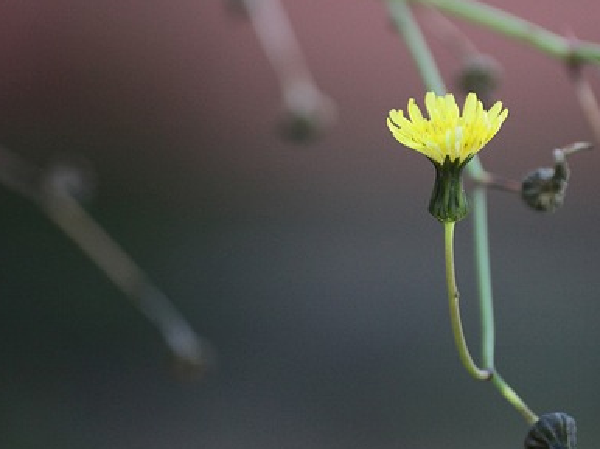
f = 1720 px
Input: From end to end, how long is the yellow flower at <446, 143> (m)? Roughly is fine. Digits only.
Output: 0.02
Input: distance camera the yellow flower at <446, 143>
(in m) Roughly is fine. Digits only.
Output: 0.27
